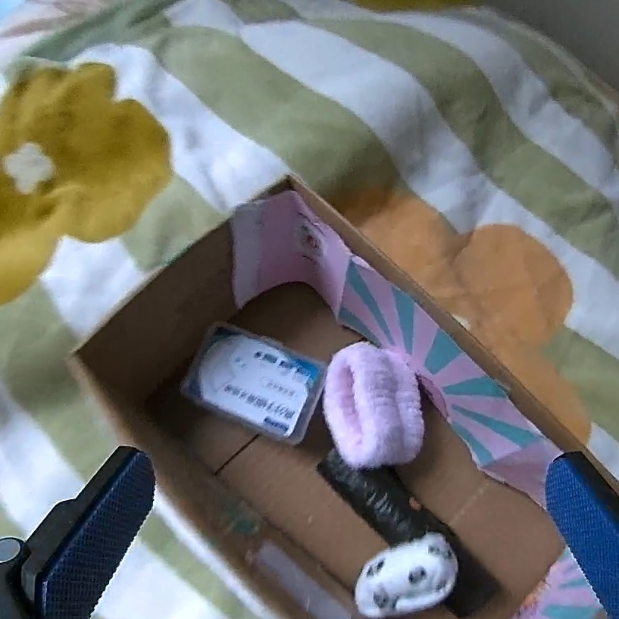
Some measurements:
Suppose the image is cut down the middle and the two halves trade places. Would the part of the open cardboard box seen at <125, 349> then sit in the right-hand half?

yes

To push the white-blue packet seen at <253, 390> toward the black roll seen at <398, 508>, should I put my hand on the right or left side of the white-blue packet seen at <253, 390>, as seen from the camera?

left

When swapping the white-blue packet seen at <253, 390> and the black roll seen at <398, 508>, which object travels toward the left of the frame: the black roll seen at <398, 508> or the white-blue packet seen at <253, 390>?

the black roll

